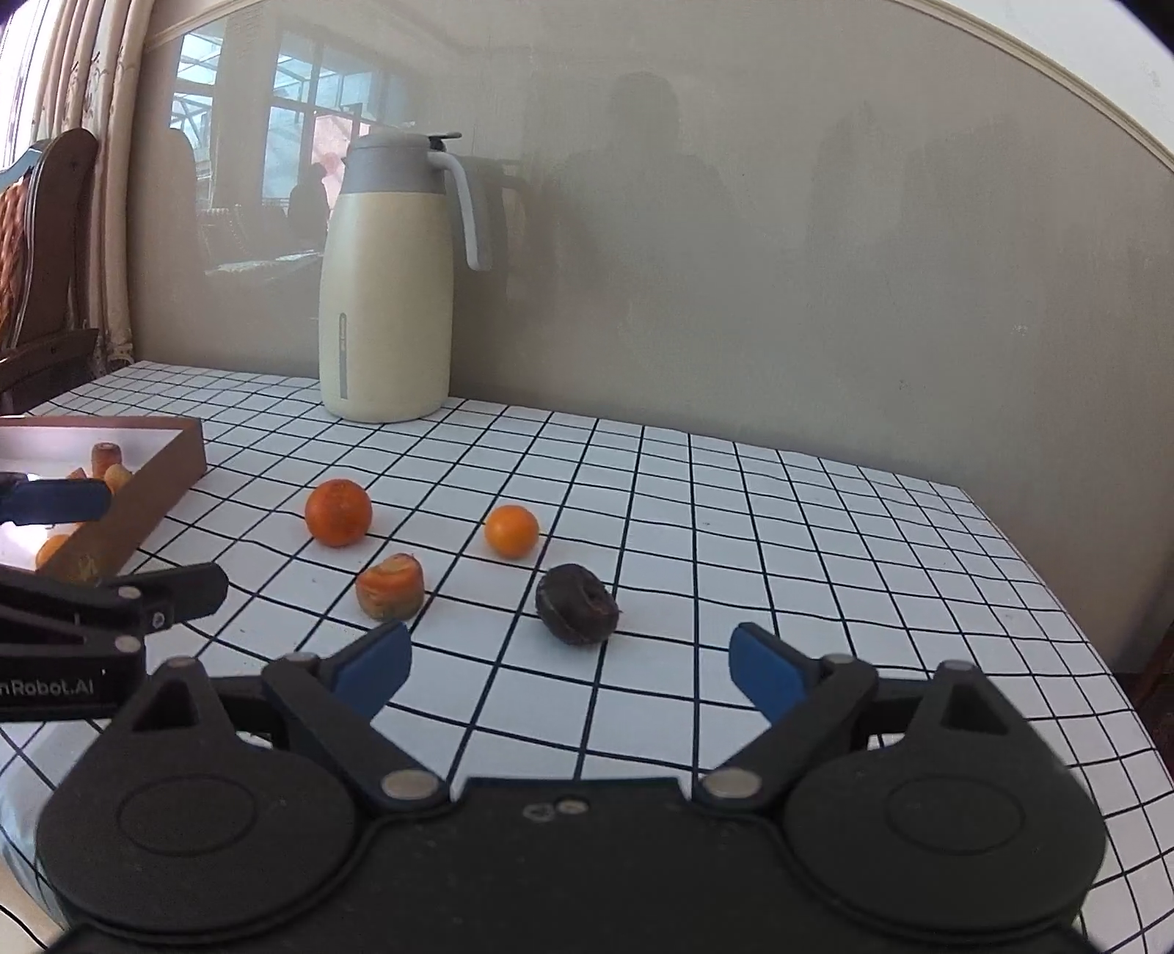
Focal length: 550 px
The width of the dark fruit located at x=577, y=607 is 4.2 centimeters.
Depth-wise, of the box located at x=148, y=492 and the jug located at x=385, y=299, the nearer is the box.
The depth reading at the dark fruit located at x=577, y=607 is 24.6 centimeters.
